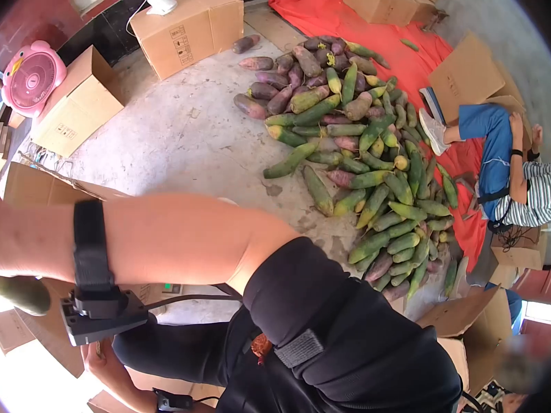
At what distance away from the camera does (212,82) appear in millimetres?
840

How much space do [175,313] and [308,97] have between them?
100.5 centimetres

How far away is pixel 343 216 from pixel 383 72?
2.929 ft

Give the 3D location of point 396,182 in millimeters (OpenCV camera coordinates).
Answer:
(428, -85, 661)

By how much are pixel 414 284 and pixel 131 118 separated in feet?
4.928

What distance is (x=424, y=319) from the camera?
70.8 cm

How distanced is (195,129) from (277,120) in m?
0.346

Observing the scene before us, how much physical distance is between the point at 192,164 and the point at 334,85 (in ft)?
2.163

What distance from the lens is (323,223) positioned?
806 millimetres

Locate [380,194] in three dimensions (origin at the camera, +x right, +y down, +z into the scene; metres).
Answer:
(0.385, -0.042, 0.707)

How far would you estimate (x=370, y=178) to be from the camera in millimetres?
710

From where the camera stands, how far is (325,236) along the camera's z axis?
2.576ft

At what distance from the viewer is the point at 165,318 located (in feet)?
2.302

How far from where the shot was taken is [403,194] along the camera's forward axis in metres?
0.681

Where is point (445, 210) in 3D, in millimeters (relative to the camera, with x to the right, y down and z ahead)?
(773, 18, 735)

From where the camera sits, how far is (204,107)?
81.6 cm

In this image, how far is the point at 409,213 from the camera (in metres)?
0.699

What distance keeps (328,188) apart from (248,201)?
12.60 inches
